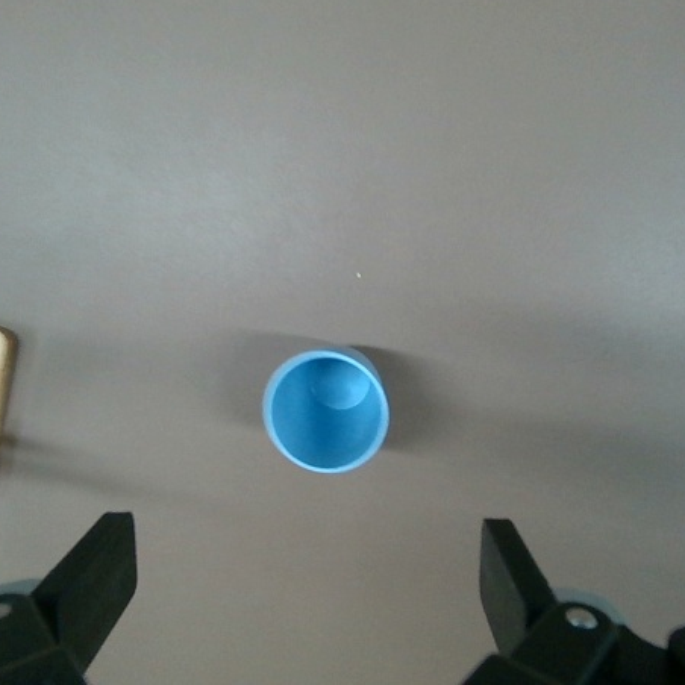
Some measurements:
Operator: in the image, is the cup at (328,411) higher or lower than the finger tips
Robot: higher
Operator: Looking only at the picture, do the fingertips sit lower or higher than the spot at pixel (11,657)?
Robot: higher
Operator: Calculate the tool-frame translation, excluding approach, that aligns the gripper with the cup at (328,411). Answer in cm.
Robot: 0.4 cm left and 3.2 cm down
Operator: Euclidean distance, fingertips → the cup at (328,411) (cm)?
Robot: 30.8 cm
